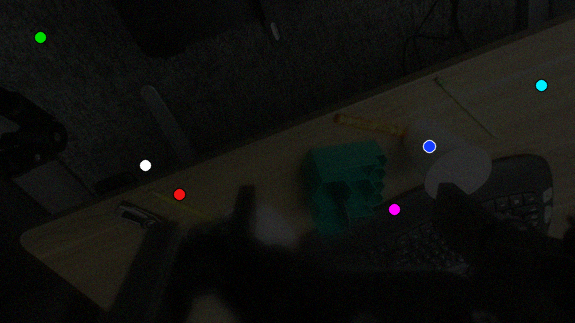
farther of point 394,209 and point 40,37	point 40,37
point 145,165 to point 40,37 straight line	22.3 inches
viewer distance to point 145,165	54.9 inches
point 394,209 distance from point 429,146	7.5 inches
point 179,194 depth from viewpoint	21.8 inches
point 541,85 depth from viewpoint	20.7 inches
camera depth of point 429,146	18.4 inches
